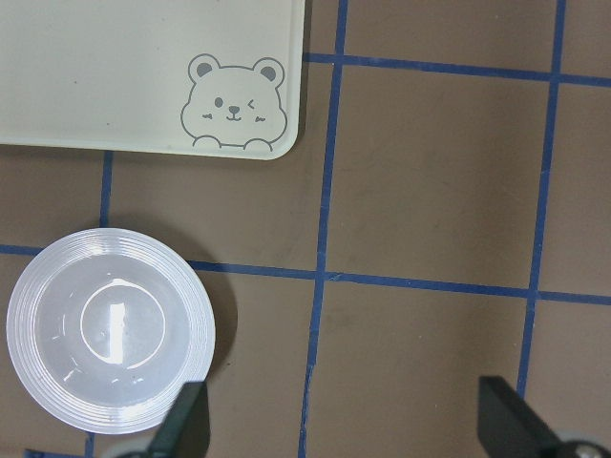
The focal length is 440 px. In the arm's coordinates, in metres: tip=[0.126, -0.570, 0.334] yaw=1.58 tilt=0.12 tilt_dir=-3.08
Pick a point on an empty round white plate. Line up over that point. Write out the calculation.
Empty round white plate: pixel (108, 342)
Where the gripper would land: (322, 283)
Gap right in the image ≈ -0.242 m
Gap up in the image ≈ -0.060 m
Image right, in the arm's axes = (cos(yaw), sin(yaw)) = (cos(1.58), sin(1.58)) = (-0.009, 1.000)
Image up, in the arm's axes = (-sin(yaw), cos(yaw)) = (-1.000, -0.009)
Move = gap right · image right + gap up · image up = -0.242 · (-0.009, 1.000) + (-0.060) · (-1.000, -0.009) = (0.062, -0.241) m
Target = tip + move = (0.126, -0.570) + (0.062, -0.241) = (0.188, -0.811) m
Distance to move = √(0.062² + (-0.241)²) = 0.249 m
Lined up before the move (within 0.02 m)? 0.249 ≥ 0.02, so no
